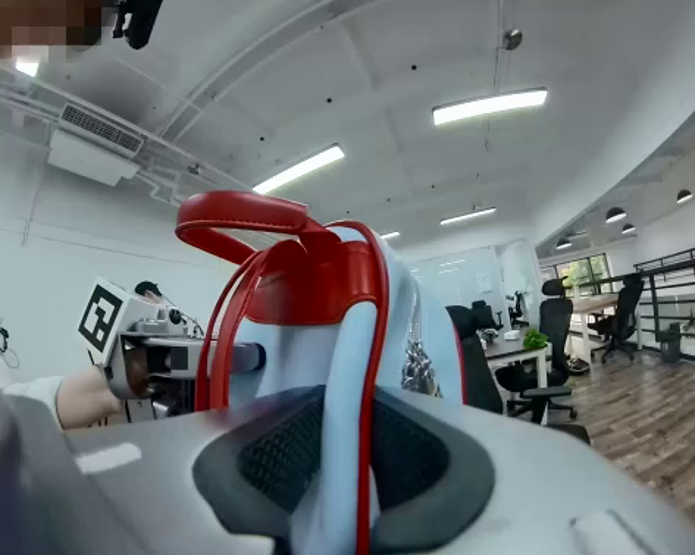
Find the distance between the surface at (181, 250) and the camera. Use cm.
290.9 cm

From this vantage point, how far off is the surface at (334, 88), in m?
2.126 m

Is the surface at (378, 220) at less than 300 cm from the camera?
No

